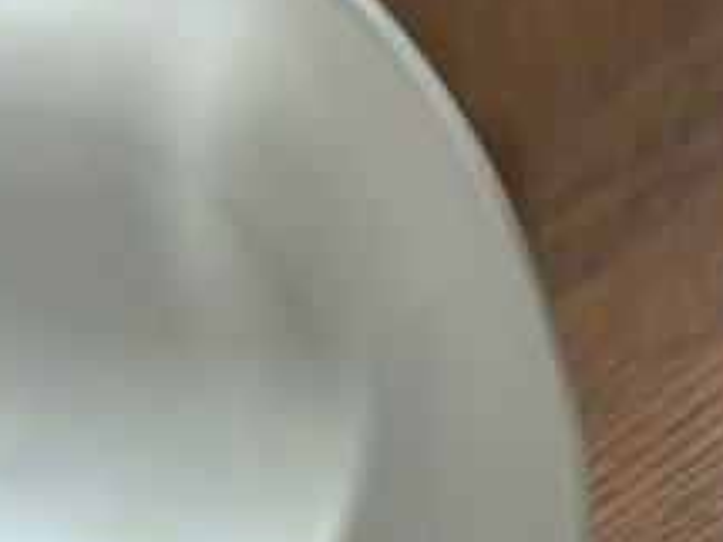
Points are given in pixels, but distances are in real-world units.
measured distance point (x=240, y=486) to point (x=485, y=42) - 8.6 cm
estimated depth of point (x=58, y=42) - 19.3 cm
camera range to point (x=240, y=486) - 19.1 cm
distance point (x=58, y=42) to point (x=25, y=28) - 0.7 cm
